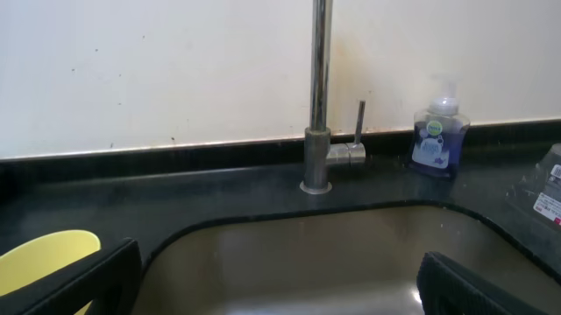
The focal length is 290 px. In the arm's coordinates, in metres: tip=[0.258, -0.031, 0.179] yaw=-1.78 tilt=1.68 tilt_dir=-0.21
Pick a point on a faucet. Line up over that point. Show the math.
Faucet: pixel (320, 96)
Spot straight below the gripper: below the picture
Offset right in the picture ≈ 0.026 m
Offset up in the picture ≈ 0.266 m
Picture right, in the arm's axes = (cos(yaw), sin(yaw)) = (cos(-1.78), sin(-1.78)) = (-0.208, -0.978)
Picture up, in the arm's axes = (-sin(yaw), cos(yaw)) = (0.978, -0.208)
Move = offset right * picture right + offset up * picture up = 0.026 * (-0.208, -0.978) + 0.266 * (0.978, -0.208) = (0.255, -0.081) m
New position = tip + move = (0.258, -0.031) + (0.255, -0.081) = (0.513, -0.112) m
Distance to move = sqrt(0.255^2 + (-0.081)^2) = 0.268 m
Lined up to begin with (within 0.02 m)? 0.268 >= 0.02, so no
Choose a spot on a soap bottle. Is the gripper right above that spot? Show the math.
Soap bottle: pixel (438, 136)
Spot straight below the gripper: below the picture
Offset right in the picture ≈ 0.184 m
Offset up in the picture ≈ 0.290 m
Picture right, in the arm's axes = (cos(yaw), sin(yaw)) = (cos(-1.78), sin(-1.78)) = (-0.208, -0.978)
Picture up, in the arm's axes = (-sin(yaw), cos(yaw)) = (0.978, -0.208)
Move = offset right * picture right + offset up * picture up = 0.184 * (-0.208, -0.978) + 0.290 * (0.978, -0.208) = (0.245, -0.240) m
New position = tip + move = (0.258, -0.031) + (0.245, -0.240) = (0.503, -0.271) m
Distance to move = sqrt(0.245^2 + (-0.240)^2) = 0.343 m
Lined up (within 0.02 m)? 0.343 >= 0.02, so no
